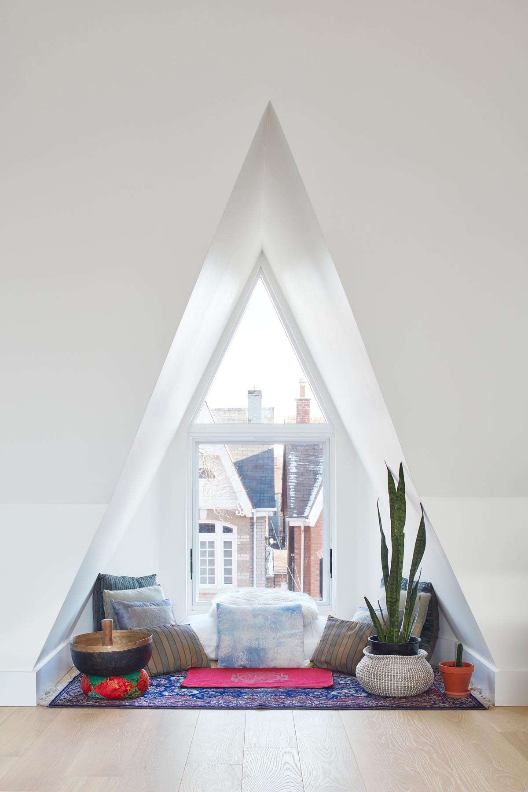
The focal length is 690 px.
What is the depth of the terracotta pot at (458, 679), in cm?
361.3
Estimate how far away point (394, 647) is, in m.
3.637
